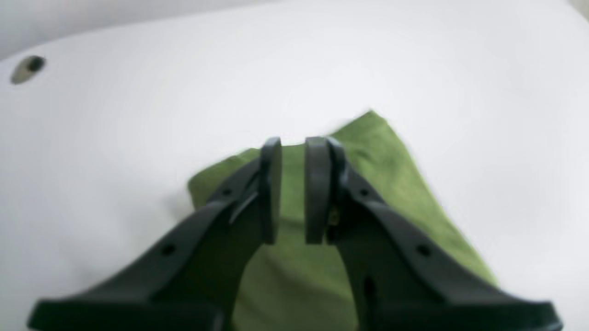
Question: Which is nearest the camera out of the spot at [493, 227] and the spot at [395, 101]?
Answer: the spot at [493, 227]

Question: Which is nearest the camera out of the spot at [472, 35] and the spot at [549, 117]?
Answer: the spot at [549, 117]

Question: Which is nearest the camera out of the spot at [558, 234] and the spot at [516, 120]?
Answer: the spot at [558, 234]

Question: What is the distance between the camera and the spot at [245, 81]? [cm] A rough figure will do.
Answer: ~34 cm

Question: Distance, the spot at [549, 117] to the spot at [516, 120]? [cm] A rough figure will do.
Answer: ~4 cm

